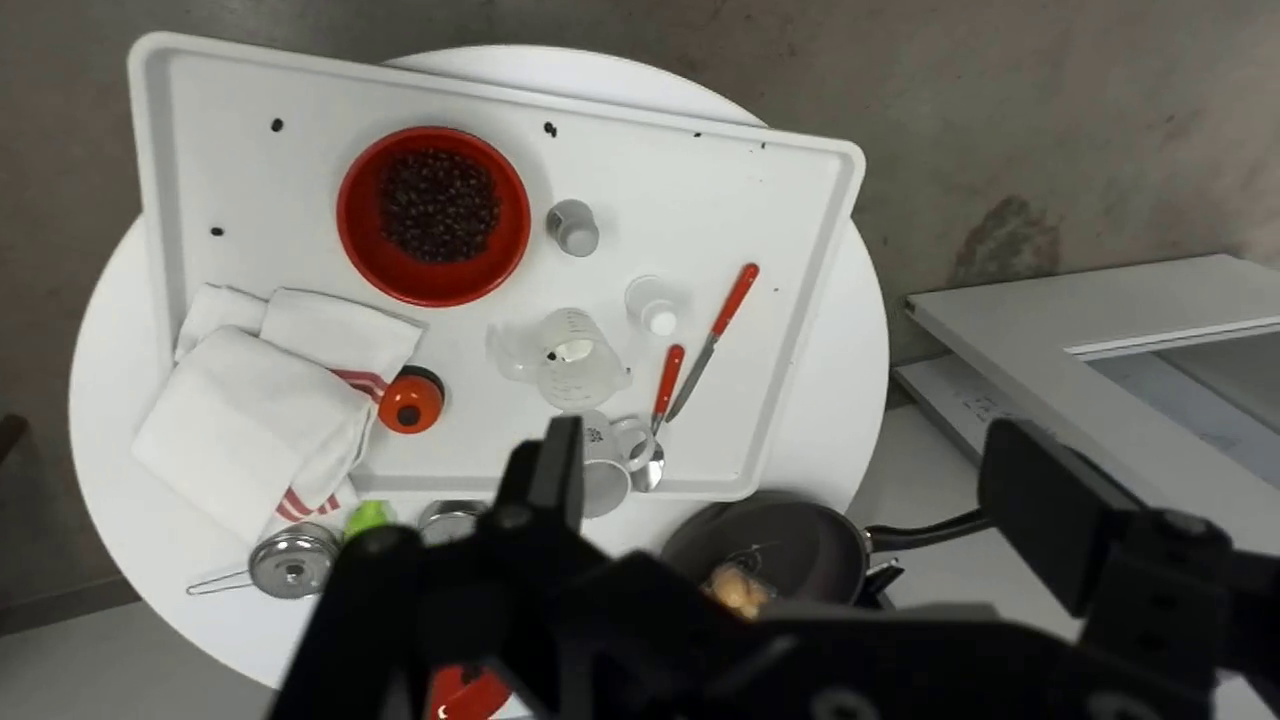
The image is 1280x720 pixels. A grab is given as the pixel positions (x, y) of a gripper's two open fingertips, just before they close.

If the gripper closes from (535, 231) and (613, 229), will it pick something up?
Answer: Yes

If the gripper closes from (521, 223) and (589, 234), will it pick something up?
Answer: No

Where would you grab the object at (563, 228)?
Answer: [[546, 240], [603, 215]]

